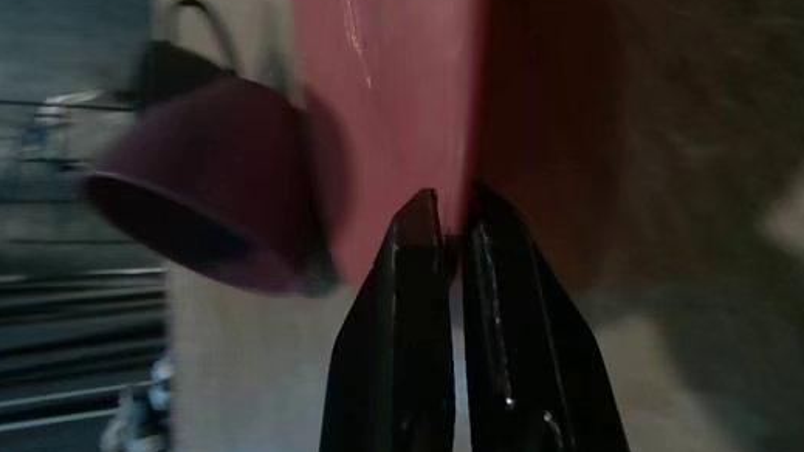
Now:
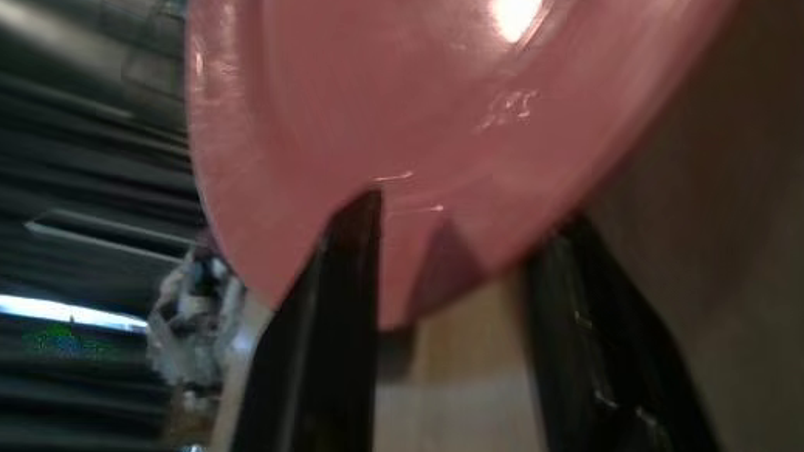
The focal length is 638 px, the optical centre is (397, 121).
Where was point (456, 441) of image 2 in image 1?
hidden
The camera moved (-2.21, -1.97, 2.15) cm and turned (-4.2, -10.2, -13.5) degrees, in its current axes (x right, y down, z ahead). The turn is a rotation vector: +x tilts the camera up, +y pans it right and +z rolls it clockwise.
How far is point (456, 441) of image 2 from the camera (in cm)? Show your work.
In image 1: hidden, so can't triangulate
Estimated depth ≈ 18.4 cm
